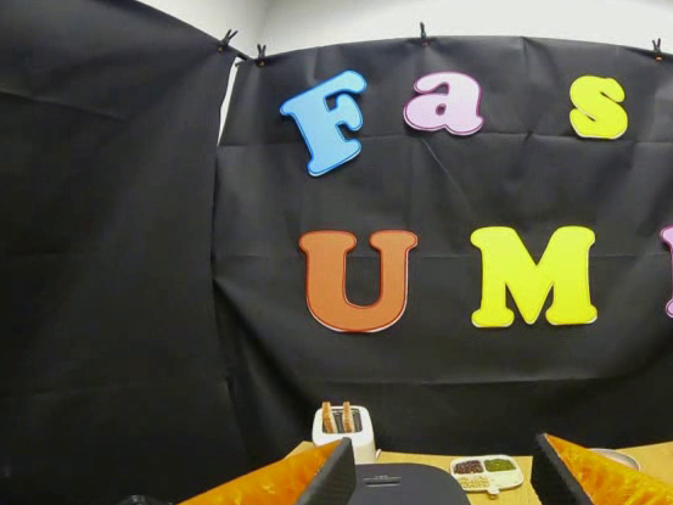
Query: Going by depth from the camera, is the surface at 235,35 the nearer one relative to the surface at 312,471? (yes/no)
Result: No.
Query: So how far away from us is the surface at 153,99 in this picture in inches?
Result: Approx. 35.8 inches.
Query: How far from the camera would you say the surface at 431,341 is in inches?
Result: Approx. 36.6 inches.
Query: Depth-wise, how much farther is the surface at 313,231 than the surface at 640,298 in inches?
Result: Approx. 13.7 inches.
Query: How far is the surface at 177,351 from where the picture was taken in inches?
Result: Approx. 37.7 inches.
Query: Give an estimate of the distance between the surface at 235,35 and the surface at 177,351. (in inches)
Result: Approx. 54.1 inches.
Query: What distance is there between the surface at 153,99 and the surface at 312,471 in inches?
Result: Approx. 43.2 inches.
